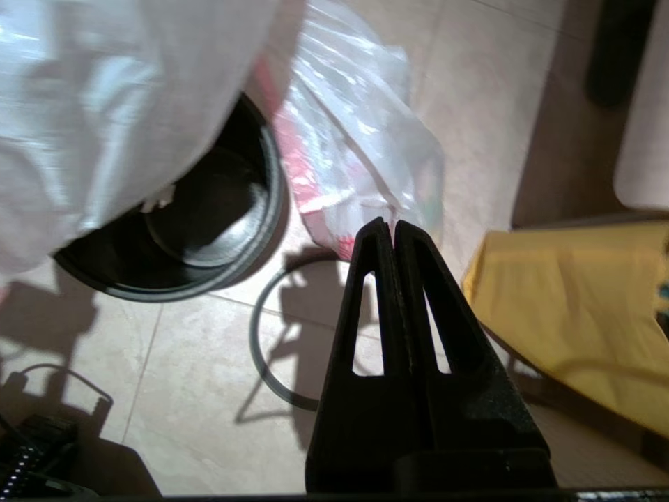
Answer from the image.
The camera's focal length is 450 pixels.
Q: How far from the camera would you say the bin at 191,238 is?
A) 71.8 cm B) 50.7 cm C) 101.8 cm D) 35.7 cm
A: A
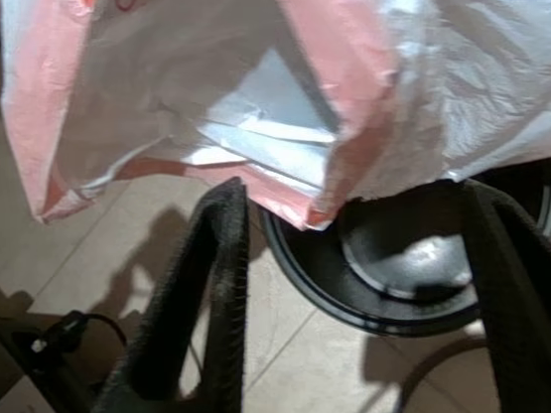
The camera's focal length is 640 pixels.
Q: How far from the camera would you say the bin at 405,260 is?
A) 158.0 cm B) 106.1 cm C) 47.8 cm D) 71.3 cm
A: D
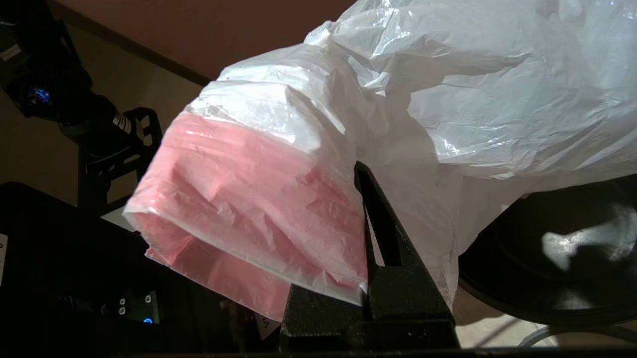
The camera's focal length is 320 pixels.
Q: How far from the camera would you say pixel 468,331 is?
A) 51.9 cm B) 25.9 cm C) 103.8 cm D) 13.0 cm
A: A
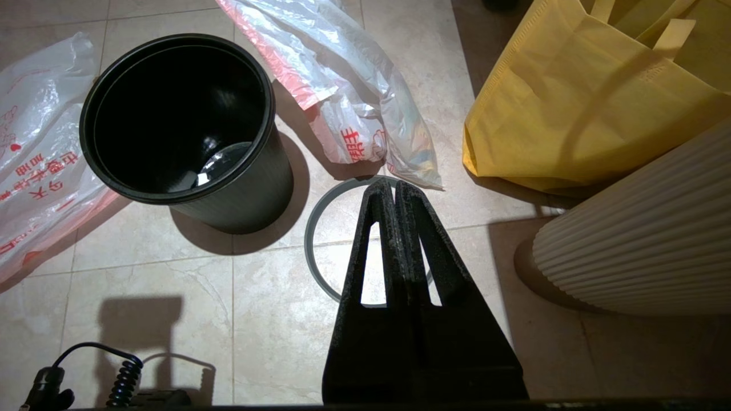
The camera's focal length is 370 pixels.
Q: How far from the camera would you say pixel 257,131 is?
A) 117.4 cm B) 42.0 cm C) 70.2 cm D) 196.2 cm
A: C
